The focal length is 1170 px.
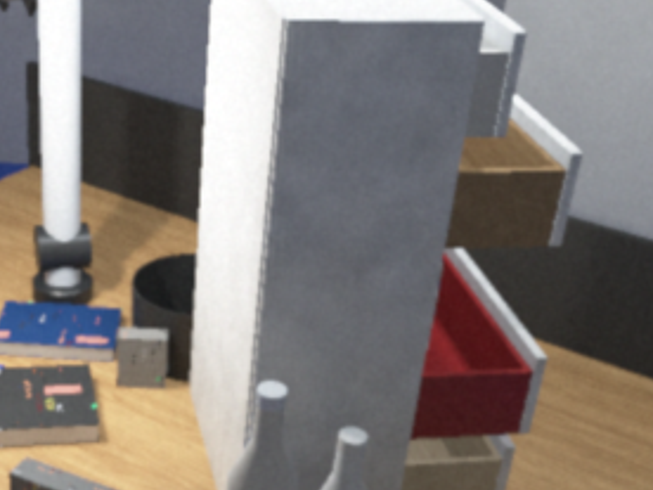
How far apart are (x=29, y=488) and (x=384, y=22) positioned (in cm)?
70.5

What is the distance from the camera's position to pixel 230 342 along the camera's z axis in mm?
1376

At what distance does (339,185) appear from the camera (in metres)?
1.19

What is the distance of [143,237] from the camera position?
2.12m

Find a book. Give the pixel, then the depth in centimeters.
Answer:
(13, 408), 154.7 centimeters

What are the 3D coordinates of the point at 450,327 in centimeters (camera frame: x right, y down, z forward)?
(16.7, 11.4, 161.5)

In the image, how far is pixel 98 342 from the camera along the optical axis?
1735 millimetres

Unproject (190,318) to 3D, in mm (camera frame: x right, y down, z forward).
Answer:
(-193, 104, 1655)

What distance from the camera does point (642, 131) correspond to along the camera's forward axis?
2660 mm

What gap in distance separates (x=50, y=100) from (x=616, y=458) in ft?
3.14

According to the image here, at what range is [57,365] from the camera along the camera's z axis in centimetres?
165.5

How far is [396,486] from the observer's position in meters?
1.39

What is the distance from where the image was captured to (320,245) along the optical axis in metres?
1.21
